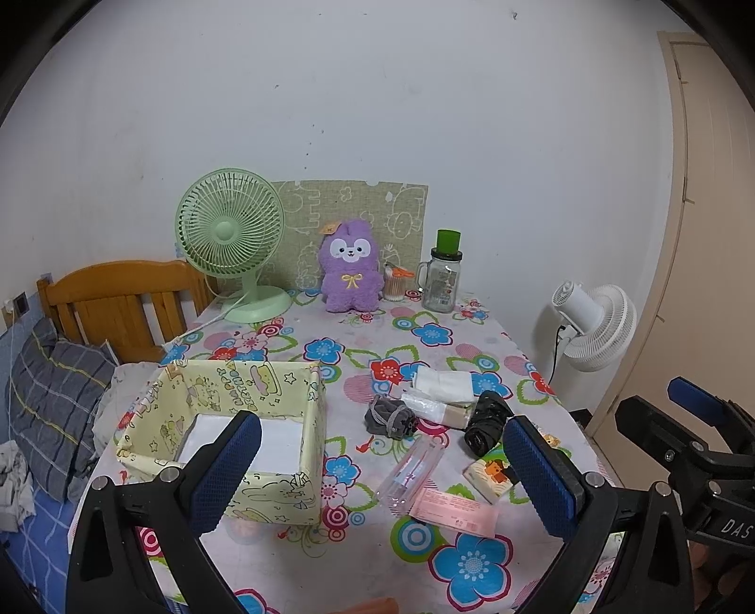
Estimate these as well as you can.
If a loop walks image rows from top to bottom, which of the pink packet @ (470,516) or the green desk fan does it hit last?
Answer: the pink packet
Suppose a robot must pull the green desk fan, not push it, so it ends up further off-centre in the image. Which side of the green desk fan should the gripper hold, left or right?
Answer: left
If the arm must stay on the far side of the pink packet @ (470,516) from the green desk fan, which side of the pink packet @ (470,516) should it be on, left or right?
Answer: right
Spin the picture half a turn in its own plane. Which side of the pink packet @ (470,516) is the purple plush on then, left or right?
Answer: right
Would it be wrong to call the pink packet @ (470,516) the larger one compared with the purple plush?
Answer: yes
